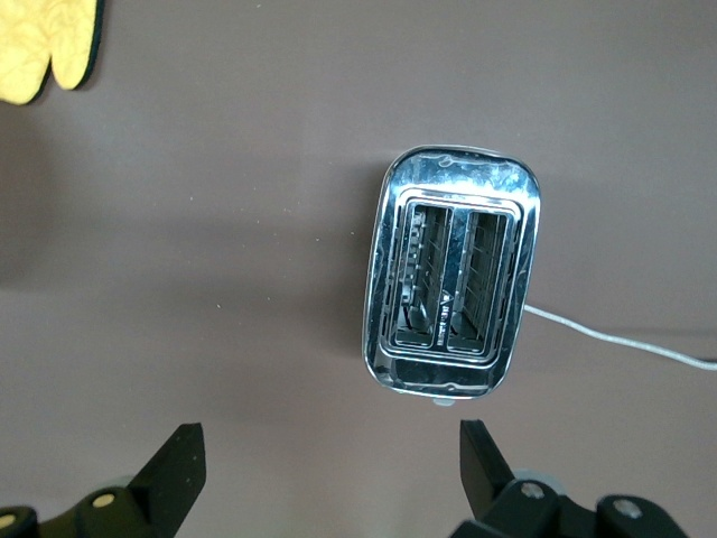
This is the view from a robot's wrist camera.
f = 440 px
### What is the distance between the camera and pixel <48, 359>? Use a full sentence.
From the viewpoint of this photo, pixel <48, 359> is 64.8 cm away.

### the depth at pixel <331, 232>? Use a full sentence.
From the look of it, pixel <331, 232> is 59.8 cm from the camera.

### Camera-to-toaster at pixel <452, 275> range? Use a full sentence.
Seen from the camera, the toaster at pixel <452, 275> lies at a depth of 41.8 cm.

### How far away from the viewer does pixel <305, 263> sit? Use a full sentence.
Pixel <305, 263> is at a depth of 60.7 cm.

### Camera distance of pixel <263, 137>? Use a full sentence.
From the look of it, pixel <263, 137> is 57.8 cm from the camera.

### How far does pixel <410, 284> lie from the point of view of this shot? Use a full sentence.
In camera coordinates, pixel <410, 284> has a depth of 49.5 cm.

### Which is farther out, pixel <439, 101> or pixel <471, 360>? Use a full sentence.
For pixel <439, 101> versus pixel <471, 360>, the deeper object is pixel <439, 101>.

